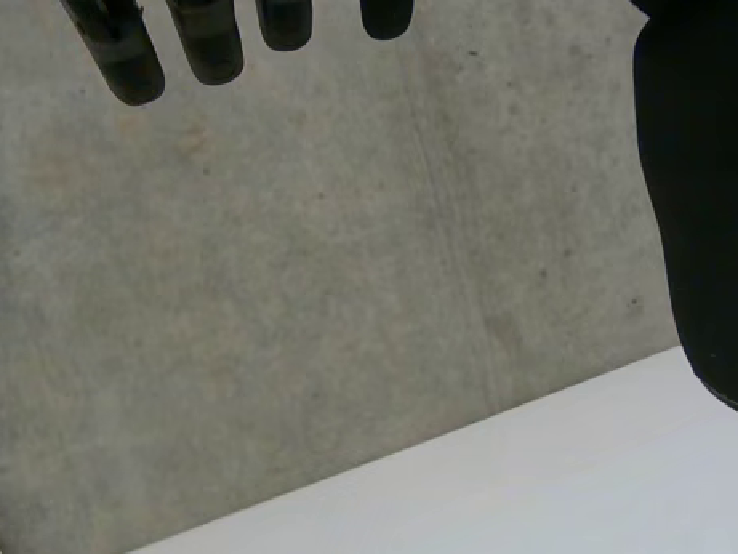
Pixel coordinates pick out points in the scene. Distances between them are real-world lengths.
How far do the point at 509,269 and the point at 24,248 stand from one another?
0.527 m

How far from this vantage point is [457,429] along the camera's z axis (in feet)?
2.506

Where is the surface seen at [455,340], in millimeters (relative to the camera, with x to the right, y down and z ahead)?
(105, 76, 753)

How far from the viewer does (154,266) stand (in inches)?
26.75

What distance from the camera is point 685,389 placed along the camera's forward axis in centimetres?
69.2

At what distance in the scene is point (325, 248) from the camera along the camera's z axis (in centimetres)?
70.9

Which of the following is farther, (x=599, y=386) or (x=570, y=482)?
(x=599, y=386)

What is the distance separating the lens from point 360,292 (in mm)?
724

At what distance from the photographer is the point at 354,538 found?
607 mm

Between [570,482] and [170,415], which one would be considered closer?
[570,482]

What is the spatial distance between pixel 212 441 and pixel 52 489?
172 mm

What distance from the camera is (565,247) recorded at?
762mm

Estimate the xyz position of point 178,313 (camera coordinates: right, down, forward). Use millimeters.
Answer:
(-204, 39, 691)

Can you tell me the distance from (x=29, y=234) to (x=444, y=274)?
0.441m

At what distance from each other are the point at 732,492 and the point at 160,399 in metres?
0.567

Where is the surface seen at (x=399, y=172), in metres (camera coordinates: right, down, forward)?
(0.035, -0.119, 0.712)

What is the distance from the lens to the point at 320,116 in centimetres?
68.8

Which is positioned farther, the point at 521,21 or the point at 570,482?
the point at 521,21

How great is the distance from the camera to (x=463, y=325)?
2.467 feet

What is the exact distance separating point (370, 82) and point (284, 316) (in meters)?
0.276

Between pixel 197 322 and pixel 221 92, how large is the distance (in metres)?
0.247
